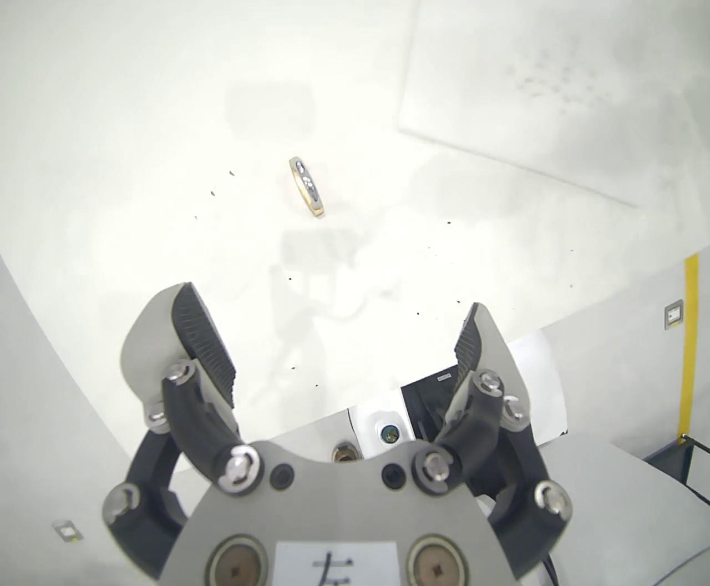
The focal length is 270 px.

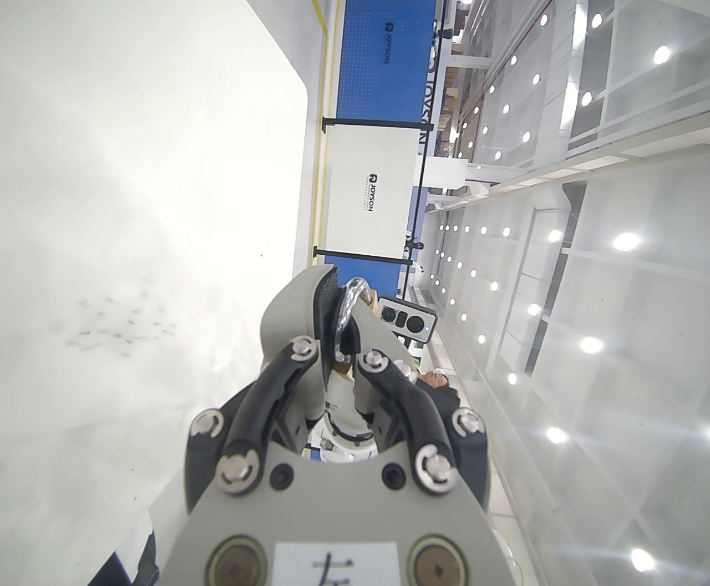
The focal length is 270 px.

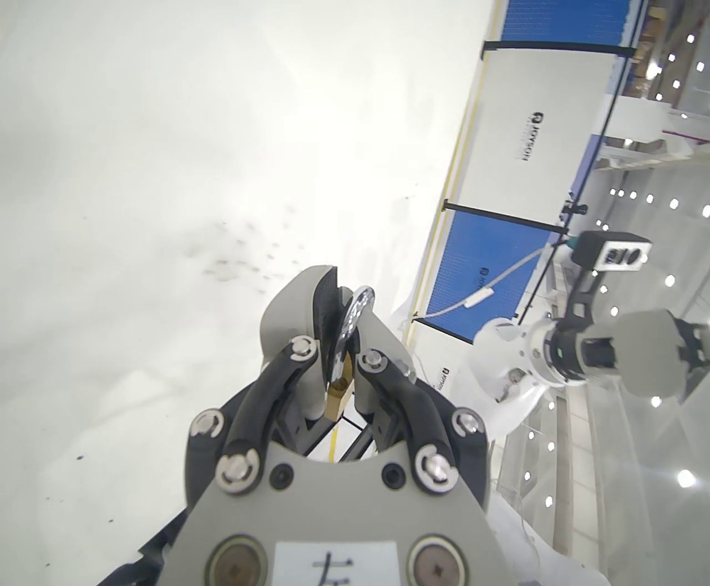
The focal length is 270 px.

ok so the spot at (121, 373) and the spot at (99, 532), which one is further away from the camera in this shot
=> That would be the spot at (99, 532).
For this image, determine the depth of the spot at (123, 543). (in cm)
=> 19.6 cm.
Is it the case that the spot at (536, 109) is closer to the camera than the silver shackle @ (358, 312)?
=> no
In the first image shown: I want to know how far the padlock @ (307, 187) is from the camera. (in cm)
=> Approximately 17.4 cm.
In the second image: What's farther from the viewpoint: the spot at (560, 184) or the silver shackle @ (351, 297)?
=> The spot at (560, 184).
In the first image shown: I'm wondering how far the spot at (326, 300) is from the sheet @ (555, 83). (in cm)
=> I get 29.7 cm.
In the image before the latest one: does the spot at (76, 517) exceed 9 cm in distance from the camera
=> yes
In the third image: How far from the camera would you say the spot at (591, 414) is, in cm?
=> About 496.4 cm from the camera.
